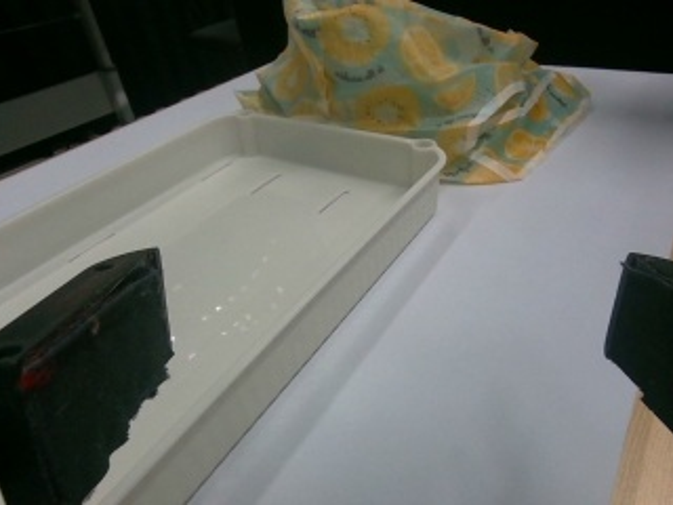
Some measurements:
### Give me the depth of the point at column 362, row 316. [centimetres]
The depth is 24.0 cm.

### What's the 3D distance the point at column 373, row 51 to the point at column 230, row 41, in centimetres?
Around 142.1 cm, point to point.

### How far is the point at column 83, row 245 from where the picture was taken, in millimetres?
Approximately 309 mm.

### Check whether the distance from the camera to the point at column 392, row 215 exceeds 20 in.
no

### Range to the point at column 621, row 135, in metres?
The depth is 0.372 m.

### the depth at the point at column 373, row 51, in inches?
It's roughly 12.3 in from the lens.

